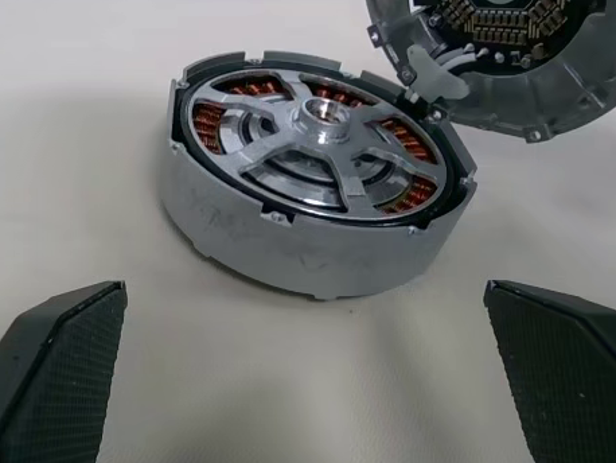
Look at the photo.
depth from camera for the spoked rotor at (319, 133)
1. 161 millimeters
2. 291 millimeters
1.
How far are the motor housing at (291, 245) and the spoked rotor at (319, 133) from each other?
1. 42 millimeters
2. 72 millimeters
1.
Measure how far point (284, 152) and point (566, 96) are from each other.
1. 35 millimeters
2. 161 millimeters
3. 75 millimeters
3.
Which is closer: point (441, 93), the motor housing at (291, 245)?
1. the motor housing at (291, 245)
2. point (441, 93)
1.
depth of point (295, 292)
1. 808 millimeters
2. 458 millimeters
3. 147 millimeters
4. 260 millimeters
3.
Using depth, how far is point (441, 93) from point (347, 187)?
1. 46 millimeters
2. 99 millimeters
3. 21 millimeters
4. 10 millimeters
1.
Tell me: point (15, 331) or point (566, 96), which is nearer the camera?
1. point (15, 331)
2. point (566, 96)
1.
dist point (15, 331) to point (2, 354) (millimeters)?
5 millimeters
